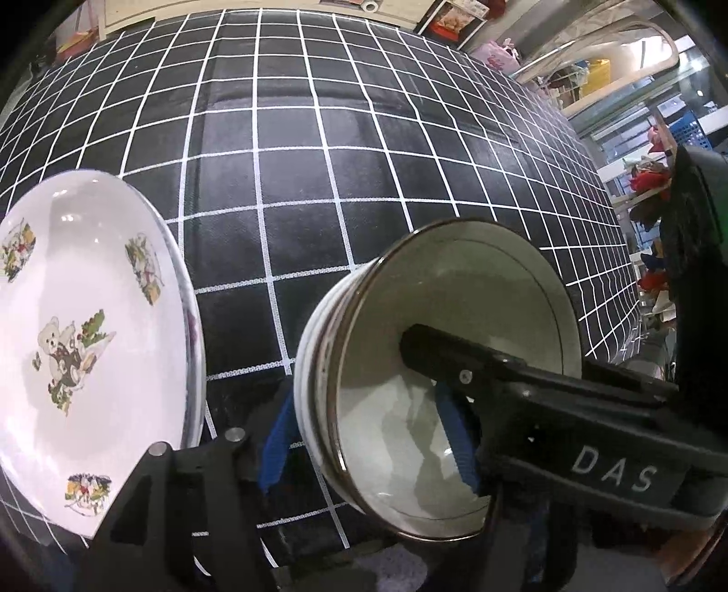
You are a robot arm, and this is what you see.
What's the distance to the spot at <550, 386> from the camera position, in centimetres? Approx. 7cm
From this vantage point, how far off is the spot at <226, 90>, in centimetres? Approx. 15cm
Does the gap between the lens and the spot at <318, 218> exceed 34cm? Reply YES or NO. NO
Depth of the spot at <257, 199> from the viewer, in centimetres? Approx. 15cm
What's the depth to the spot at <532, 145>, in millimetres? Approx. 323mm
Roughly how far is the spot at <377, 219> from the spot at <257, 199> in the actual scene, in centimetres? Approx. 8cm
